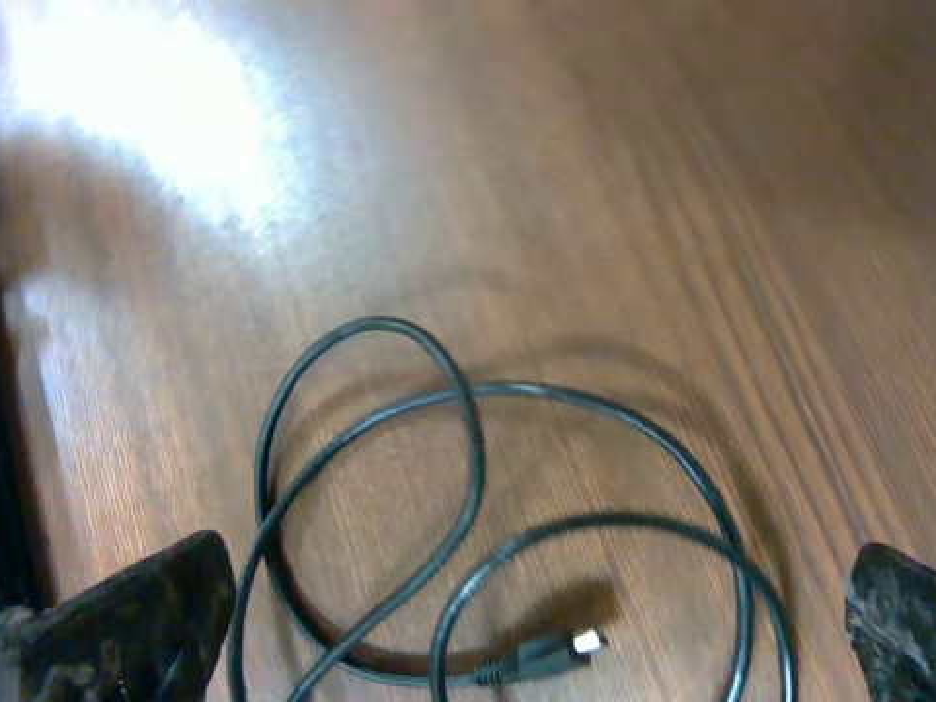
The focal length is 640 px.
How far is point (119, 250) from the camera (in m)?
0.321
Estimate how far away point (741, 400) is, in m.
0.248
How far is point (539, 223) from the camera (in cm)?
27.8
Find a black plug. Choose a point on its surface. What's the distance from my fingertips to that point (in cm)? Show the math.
Where the fingertips would meet: pixel (545, 580), depth ≈ 9.5 cm
Black plug: pixel (554, 654), depth ≈ 23.8 cm
Ahead = object depth - fingertip depth = 23.8 - 9.5 = 14.3 cm
Right of the fingertips ≈ 0.3 cm
Down from the fingertips ≈ 8.1 cm
Distance = √(ahead² + right² + down²) = √(14.3² + 0.3² + 8.1²) = 16.4 cm
